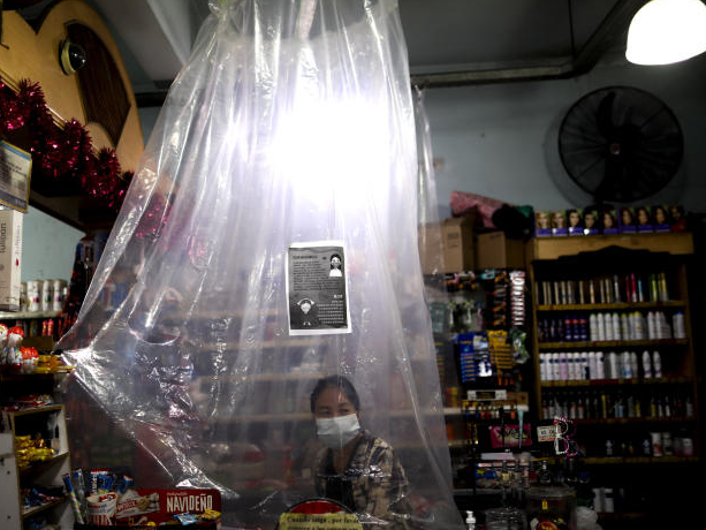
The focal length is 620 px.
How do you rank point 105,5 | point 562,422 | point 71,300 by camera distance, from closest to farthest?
1. point 562,422
2. point 71,300
3. point 105,5

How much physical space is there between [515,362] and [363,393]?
368 centimetres

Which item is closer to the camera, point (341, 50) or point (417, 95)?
point (341, 50)

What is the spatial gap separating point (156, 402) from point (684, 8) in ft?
12.2

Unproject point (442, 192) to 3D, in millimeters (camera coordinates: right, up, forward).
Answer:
(821, 667, 5882)

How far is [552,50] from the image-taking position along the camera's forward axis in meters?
5.87

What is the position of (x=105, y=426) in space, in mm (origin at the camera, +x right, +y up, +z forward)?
(-688, -451, 1647)

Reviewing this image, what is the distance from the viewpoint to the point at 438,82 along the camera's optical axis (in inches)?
214

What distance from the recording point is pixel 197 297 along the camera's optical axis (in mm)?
1705

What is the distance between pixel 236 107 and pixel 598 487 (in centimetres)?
453

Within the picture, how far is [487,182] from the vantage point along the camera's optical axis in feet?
19.3

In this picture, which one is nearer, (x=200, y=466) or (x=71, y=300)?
(x=200, y=466)

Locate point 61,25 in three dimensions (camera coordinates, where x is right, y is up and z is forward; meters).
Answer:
(-1.28, 1.05, 2.60)

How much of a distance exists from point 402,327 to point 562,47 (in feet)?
16.4

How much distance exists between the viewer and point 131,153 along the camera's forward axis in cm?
350

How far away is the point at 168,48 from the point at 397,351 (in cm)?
316

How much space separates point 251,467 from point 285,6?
1.34 metres

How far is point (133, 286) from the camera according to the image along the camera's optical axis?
5.65 ft

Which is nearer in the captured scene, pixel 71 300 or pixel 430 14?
pixel 71 300

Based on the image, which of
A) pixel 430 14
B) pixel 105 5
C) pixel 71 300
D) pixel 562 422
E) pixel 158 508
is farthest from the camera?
pixel 430 14

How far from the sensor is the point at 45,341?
2383mm

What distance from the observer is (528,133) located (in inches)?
234

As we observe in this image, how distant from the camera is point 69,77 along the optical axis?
2.63 metres
